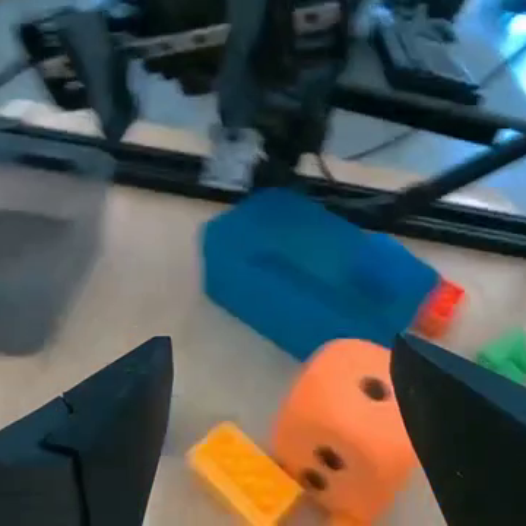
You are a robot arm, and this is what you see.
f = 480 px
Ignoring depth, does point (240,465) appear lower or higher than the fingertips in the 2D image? lower
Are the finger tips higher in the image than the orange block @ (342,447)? yes
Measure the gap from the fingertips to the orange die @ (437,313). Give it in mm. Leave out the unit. 373
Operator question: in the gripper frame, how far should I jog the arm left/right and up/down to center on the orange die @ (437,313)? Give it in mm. right 177 / down 133
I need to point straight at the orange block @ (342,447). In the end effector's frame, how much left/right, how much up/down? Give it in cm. right 4.9 / down 12.8
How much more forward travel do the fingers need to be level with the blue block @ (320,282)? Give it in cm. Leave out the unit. 34.8
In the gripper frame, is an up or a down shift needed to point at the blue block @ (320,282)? down
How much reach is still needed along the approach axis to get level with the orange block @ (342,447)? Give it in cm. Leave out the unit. 11.6
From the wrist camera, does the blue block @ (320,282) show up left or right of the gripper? right
